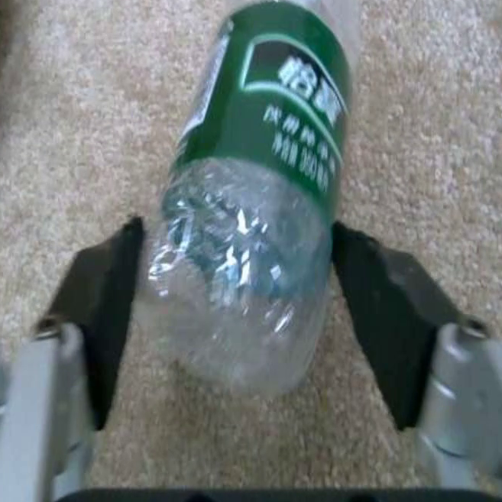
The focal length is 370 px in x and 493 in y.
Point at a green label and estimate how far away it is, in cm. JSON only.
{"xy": [272, 102], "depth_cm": 11.6}
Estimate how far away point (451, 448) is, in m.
0.08
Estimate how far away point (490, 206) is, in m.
0.15
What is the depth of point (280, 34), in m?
0.12
